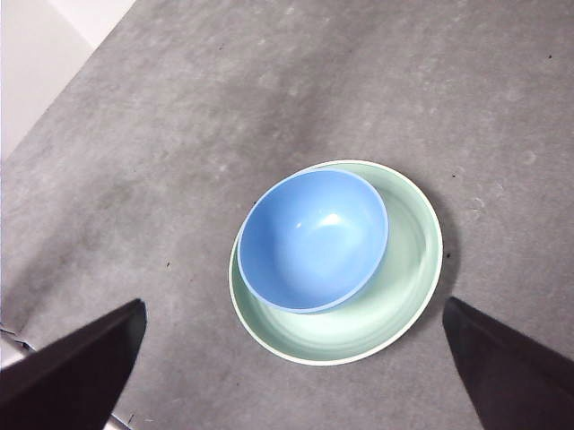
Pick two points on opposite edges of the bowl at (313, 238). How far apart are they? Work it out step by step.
Physical size ≈ 13.5 cm
Edge pixels: (256, 297), (369, 184)
Apparent size = √((369 − 256)² + (297 − 184)²) = 160 px
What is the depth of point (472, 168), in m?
0.381
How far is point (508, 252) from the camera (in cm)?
33.3
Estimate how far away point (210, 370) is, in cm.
38.0
